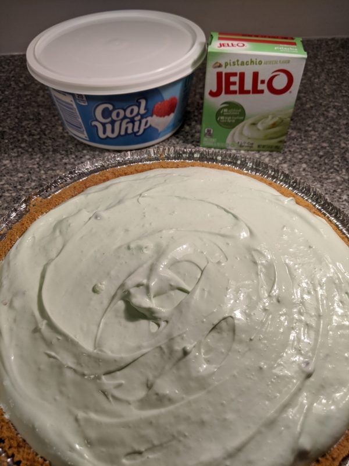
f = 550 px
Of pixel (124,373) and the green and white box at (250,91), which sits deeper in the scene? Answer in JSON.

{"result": "green and white box at (250,91)"}

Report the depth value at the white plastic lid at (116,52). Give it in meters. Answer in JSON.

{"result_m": 0.473}

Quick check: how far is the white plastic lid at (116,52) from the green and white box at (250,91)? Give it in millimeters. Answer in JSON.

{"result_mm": 121}

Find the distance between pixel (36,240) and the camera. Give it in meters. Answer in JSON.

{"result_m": 0.385}

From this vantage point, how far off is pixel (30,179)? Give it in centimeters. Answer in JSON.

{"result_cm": 50.1}

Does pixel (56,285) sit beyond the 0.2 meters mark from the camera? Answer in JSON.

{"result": true}

